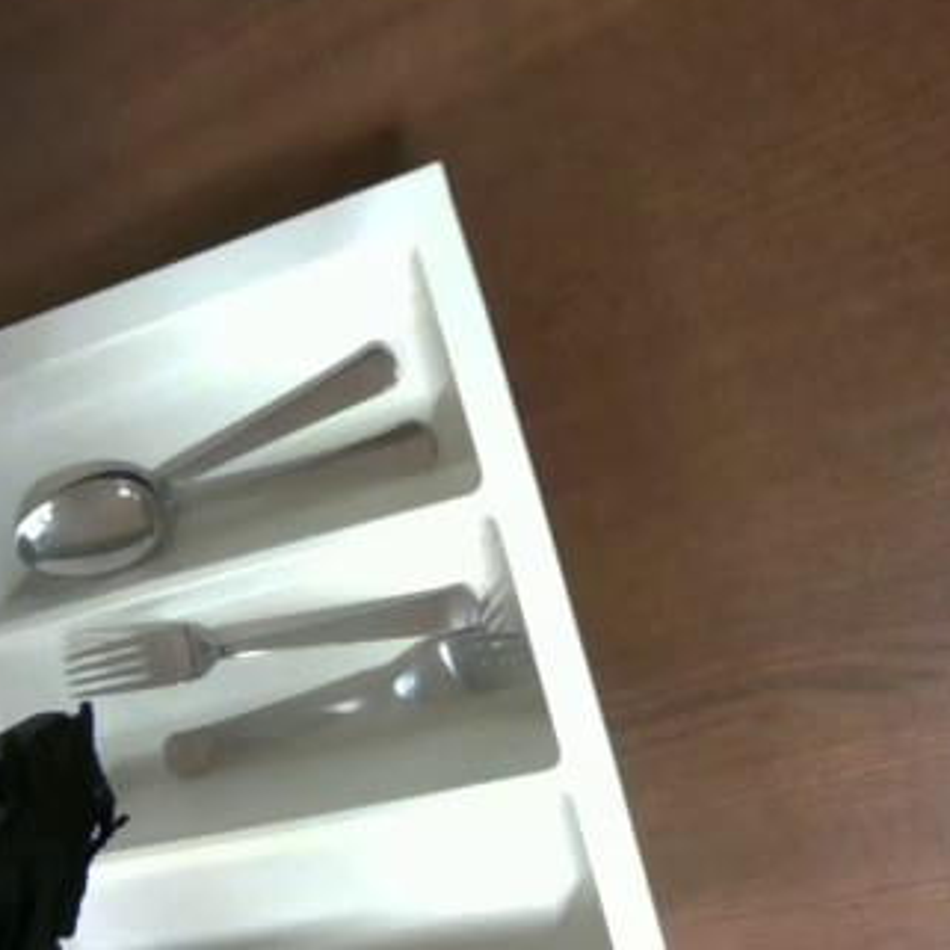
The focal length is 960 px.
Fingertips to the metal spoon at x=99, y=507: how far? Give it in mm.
376 millimeters.
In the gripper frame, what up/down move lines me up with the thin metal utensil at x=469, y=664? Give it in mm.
Down by 186 millimeters.
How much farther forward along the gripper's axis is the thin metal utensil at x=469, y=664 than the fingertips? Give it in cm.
24.4 centimeters.
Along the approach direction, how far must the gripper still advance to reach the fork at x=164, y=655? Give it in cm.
26.8 centimeters.
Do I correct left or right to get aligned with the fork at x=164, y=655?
Left.
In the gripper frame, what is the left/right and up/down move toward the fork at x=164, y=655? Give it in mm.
Left by 172 millimeters and down by 202 millimeters.
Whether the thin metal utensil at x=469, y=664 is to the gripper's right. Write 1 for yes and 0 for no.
0
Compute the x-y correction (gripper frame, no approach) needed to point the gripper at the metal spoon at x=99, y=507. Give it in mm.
Left by 197 millimeters and down by 139 millimeters.
